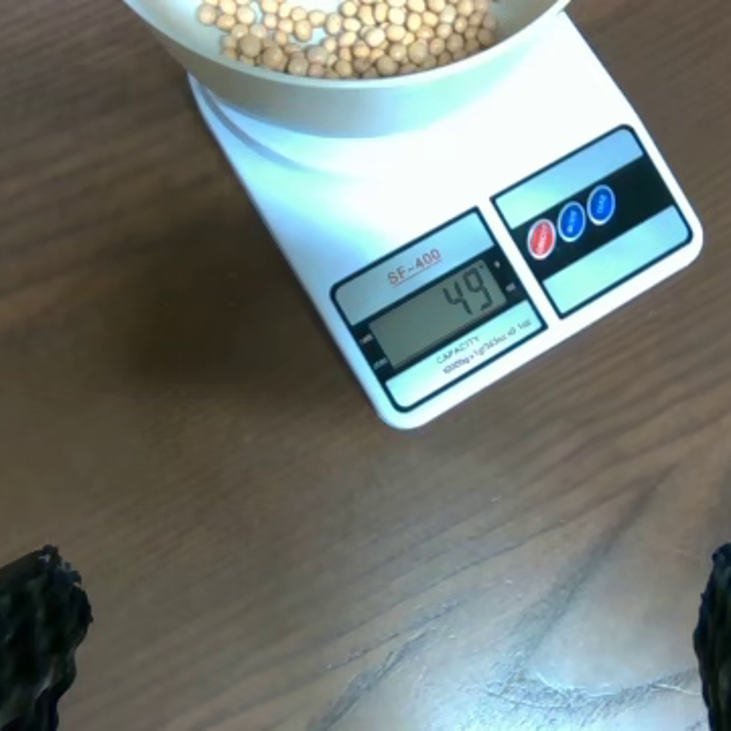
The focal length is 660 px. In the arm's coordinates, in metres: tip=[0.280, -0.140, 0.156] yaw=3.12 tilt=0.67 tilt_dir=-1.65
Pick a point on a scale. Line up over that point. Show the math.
Scale: at (441, 323)
Where the gripper would land: (374, 543)
Error right in the image ≈ 0.023 m
Error up in the image ≈ 0.082 m
Image right, in the arm's axes = (cos(yaw), sin(yaw)) = (cos(3.12), sin(3.12)) = (-1.000, 0.022)
Image up, in the arm's axes = (-sin(yaw), cos(yaw)) = (-0.022, -1.000)
Move = error right × image right + error up × image up = 0.023 × (-1.000, 0.022) + 0.082 × (-0.022, -1.000) = (-0.025, -0.081) m
New position = tip + move = (0.280, -0.140) + (-0.025, -0.081) = (0.255, -0.221) m
Length of the move = √((-0.025)² + (-0.081)²) = 0.085 m
Already lined up (within 0.02 m)? 0.085 ≥ 0.02, so no
